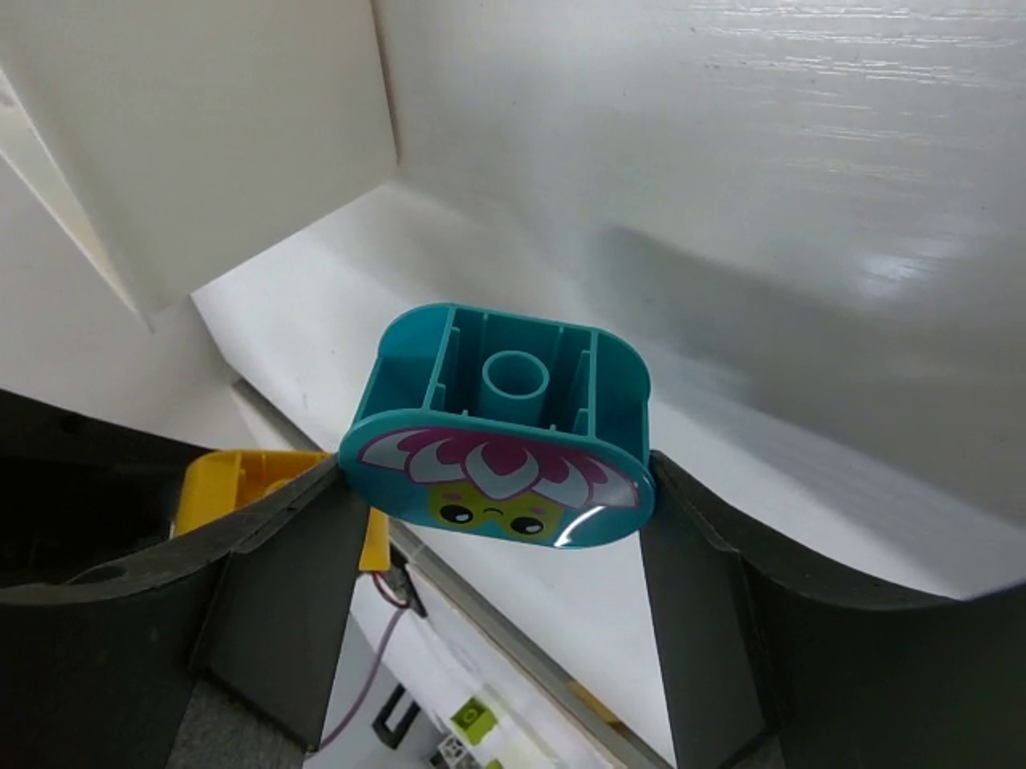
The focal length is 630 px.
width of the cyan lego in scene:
6 centimeters
